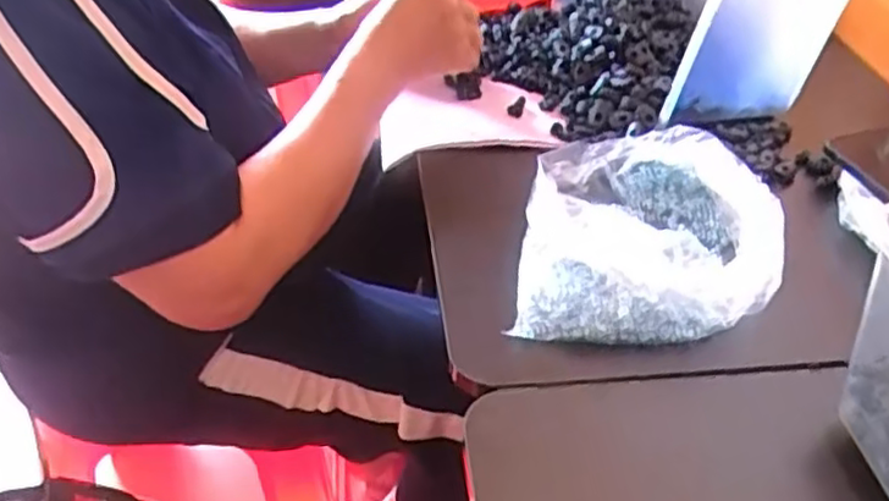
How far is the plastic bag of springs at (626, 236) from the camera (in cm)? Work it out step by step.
Endpoints: (523, 238), (784, 238)
Actual size ≈ 19.2 cm
Size in the image = 784 − 523 = 261 px
Focal length ≈ 790 px
Distance = focal length × actual size / size in the image = 790 × 19.2 / 261 = 58.1 cm
